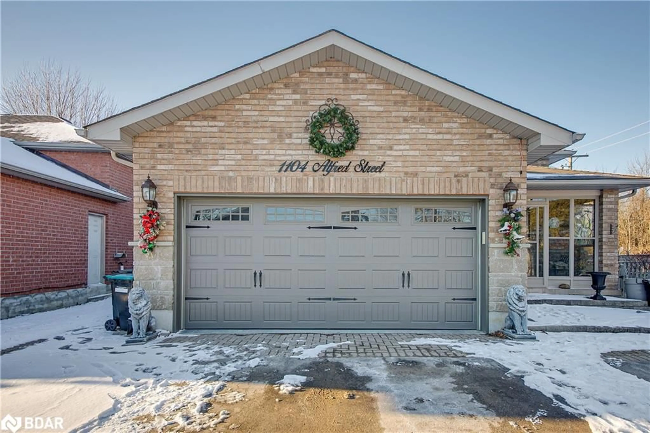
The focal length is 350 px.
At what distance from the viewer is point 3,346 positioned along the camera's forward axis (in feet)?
16.6

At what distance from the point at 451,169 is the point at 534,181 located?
12.4 feet

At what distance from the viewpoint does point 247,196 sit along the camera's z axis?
5.96 metres

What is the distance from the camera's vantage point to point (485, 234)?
235 inches

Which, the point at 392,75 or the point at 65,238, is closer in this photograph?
the point at 392,75

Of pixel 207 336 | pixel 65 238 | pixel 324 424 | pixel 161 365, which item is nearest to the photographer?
pixel 324 424

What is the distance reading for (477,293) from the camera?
6.09 m

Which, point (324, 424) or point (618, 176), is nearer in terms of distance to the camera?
point (324, 424)

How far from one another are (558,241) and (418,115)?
592 centimetres

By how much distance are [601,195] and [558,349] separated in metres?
5.73

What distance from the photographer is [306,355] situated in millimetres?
4746

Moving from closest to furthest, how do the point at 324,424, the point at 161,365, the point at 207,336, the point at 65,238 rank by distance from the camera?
the point at 324,424 < the point at 161,365 < the point at 207,336 < the point at 65,238

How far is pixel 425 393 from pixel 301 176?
143 inches

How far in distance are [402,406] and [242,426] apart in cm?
151

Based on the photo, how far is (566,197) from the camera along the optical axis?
8.94 metres

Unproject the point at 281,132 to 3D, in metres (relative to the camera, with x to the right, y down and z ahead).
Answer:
(-0.73, -1.41, 5.86)

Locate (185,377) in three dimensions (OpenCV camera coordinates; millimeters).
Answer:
(-1588, 1843, 3979)

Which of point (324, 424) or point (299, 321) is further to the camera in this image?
point (299, 321)

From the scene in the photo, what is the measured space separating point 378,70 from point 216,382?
515cm

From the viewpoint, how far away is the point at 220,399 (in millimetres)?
3527

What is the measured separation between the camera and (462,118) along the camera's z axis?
19.4 ft

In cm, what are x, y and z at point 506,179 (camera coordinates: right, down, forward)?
(306, -62, 588)

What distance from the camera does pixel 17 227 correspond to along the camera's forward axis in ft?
23.4
